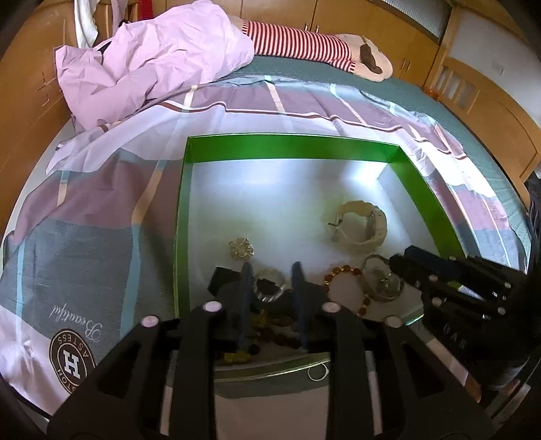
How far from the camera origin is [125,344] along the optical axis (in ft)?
0.162

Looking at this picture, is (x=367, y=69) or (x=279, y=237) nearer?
(x=279, y=237)

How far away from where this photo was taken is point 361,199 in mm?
267

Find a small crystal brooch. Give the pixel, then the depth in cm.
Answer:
(241, 248), 19.7 cm

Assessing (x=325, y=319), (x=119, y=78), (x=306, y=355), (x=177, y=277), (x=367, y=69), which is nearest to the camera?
(x=325, y=319)

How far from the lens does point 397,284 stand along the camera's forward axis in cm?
19.1

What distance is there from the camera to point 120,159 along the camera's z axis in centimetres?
23.2

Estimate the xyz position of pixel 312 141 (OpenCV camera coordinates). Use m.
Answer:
(0.048, -0.083, 0.219)

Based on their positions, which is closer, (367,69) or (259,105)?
(259,105)

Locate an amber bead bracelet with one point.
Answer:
(344,288)

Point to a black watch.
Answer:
(221,279)

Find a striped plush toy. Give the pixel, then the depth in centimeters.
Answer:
(304, 44), 67.0 centimeters

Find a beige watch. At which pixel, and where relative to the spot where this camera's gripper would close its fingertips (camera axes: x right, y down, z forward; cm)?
(360, 223), offset (11.2, -2.6, 11.1)

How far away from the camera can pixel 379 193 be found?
0.914 feet

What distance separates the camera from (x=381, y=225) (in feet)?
0.647

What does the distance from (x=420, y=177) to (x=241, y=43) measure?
56.4 centimetres

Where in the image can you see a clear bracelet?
(270, 288)

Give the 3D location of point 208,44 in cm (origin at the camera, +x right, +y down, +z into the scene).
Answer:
(-15.4, -42.6, 37.1)

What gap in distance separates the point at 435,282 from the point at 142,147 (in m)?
0.376

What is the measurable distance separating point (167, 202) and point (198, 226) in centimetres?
5.3

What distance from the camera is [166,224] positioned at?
8.16 inches

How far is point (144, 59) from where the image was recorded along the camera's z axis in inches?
12.13

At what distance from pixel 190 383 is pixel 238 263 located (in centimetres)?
15.5
